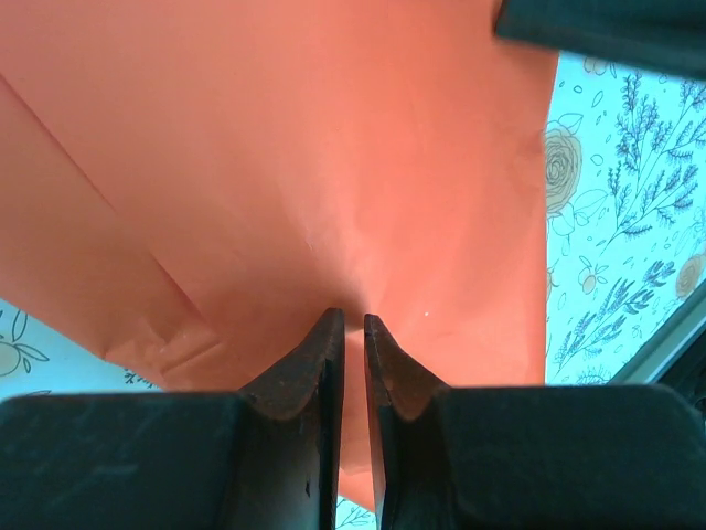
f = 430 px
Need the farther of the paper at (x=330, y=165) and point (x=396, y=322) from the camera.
Point (x=396, y=322).
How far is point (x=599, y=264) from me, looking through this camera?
Approximately 22.8 cm.
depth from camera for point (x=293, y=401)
Approximately 7.2 cm.
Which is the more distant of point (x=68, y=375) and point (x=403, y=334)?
Point (x=403, y=334).
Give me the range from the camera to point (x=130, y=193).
Approximately 11.7 cm.
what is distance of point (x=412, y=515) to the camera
Approximately 5.7 cm.
